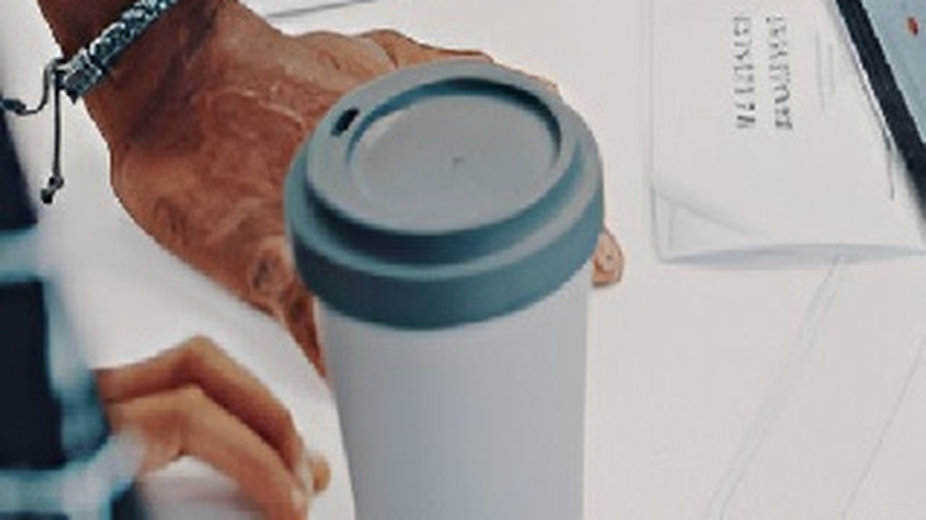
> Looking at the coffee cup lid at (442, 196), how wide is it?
8.7 centimeters
